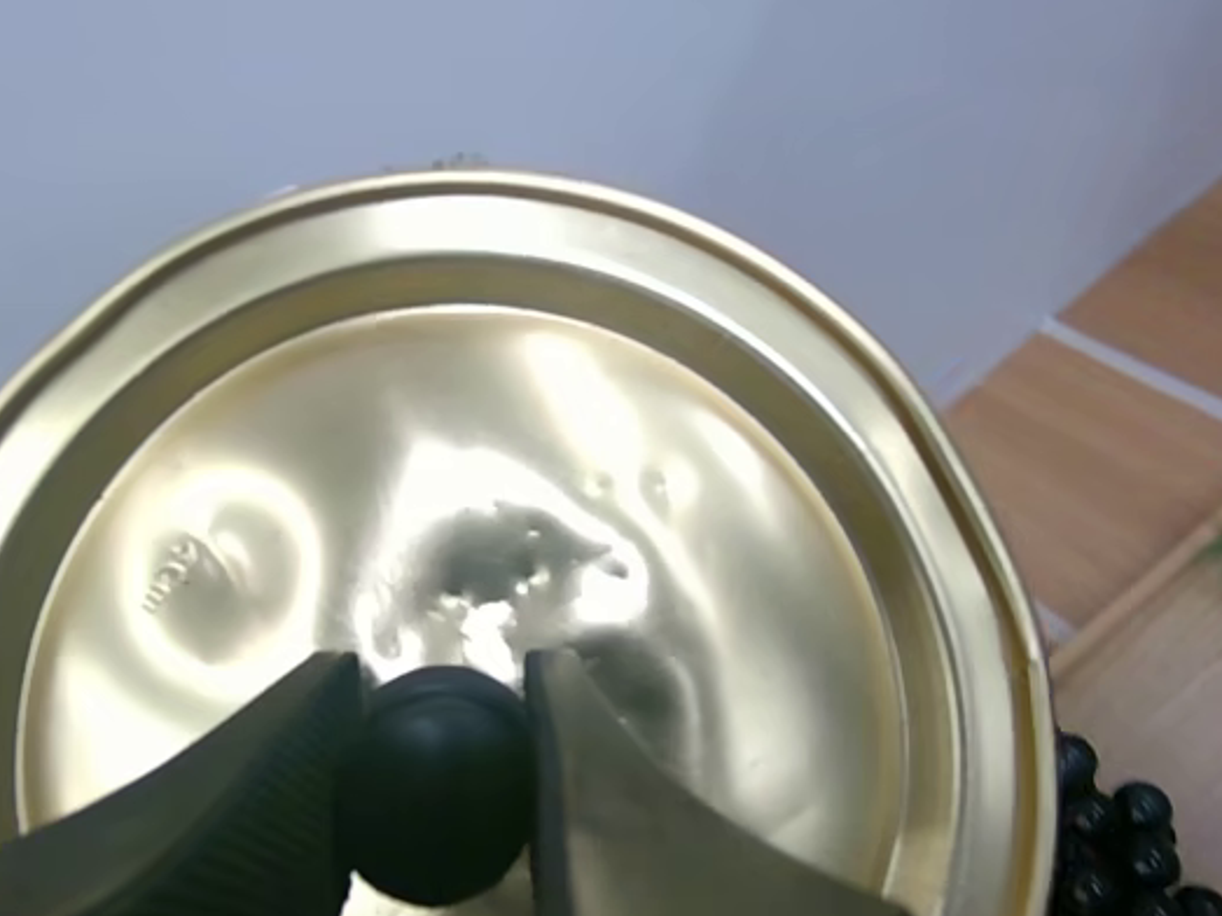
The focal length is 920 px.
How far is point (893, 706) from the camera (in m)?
0.151
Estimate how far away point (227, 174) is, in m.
0.251
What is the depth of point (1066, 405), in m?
0.485
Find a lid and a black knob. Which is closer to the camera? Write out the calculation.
Lid: pixel (449, 417), depth ~ 15.8 cm
Black knob: pixel (440, 767), depth ~ 11.4 cm
Comparison: 11.4 < 15.8
Closer to the camera: black knob
